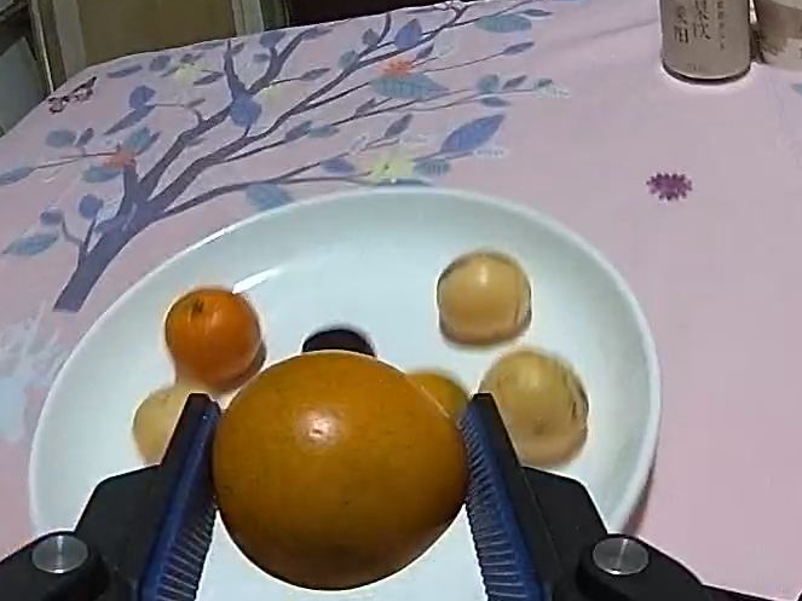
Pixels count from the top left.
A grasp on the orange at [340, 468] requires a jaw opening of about 4 centimetres.
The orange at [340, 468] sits 10 centimetres from the camera.
